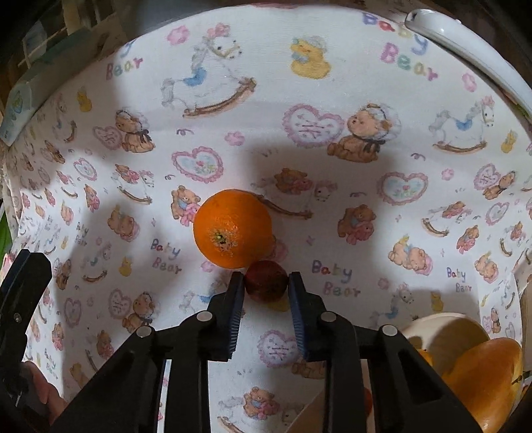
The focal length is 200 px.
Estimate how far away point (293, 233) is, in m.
0.149
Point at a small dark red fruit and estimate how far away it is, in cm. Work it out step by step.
Location: (266, 287)
Endpoints: (246, 271), (285, 291)
Apparent span = sqrt((285 - 246)^2 + (291 - 271)^2) = 44 px
Physical span: about 2.6 cm
Distance from the camera = focal length * physical span / apparent span = 200 * 2.6 / 44 = 11.8 cm
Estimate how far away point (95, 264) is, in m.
0.145
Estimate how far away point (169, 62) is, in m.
0.062
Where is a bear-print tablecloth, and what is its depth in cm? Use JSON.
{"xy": [332, 213], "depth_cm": 13.9}
